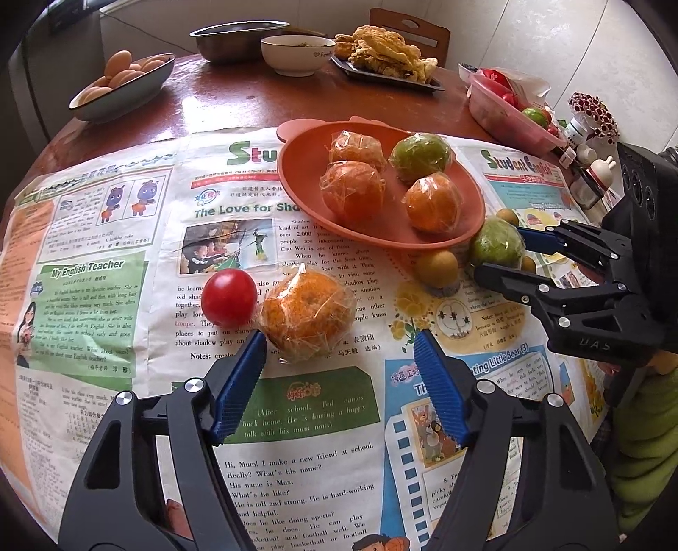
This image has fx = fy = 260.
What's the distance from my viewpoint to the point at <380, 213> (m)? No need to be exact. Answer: 0.18 meters.
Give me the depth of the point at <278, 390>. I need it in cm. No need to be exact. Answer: 12 centimeters.
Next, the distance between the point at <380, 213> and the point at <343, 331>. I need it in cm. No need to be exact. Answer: 10 centimeters.
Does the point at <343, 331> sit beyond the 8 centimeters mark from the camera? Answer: Yep.
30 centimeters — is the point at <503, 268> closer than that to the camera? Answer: Yep.
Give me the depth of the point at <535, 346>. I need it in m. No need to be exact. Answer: 0.15 meters.
